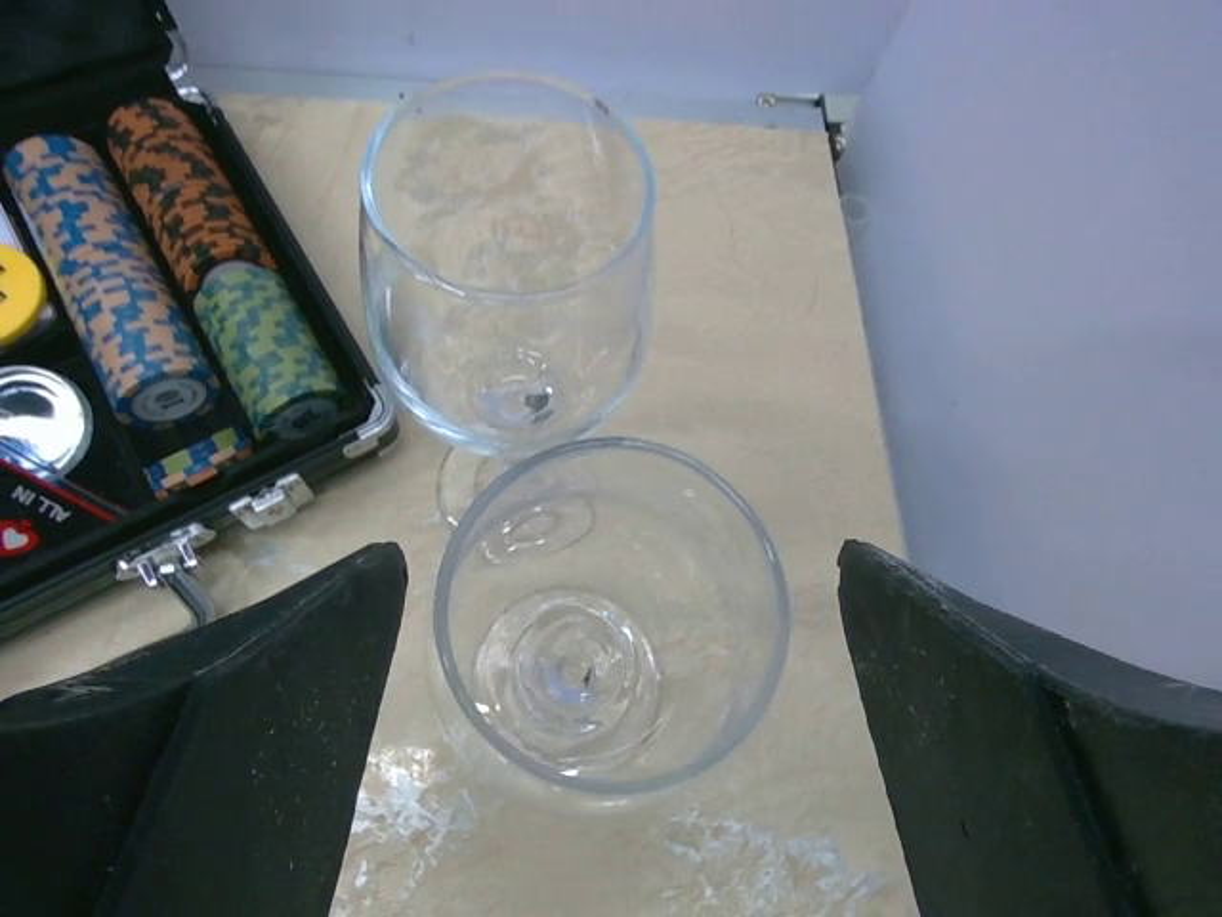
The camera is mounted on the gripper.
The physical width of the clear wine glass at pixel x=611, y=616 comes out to 15.2 centimetres.
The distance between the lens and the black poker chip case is 29.3 centimetres.
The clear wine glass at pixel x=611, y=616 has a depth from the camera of 32.4 centimetres.
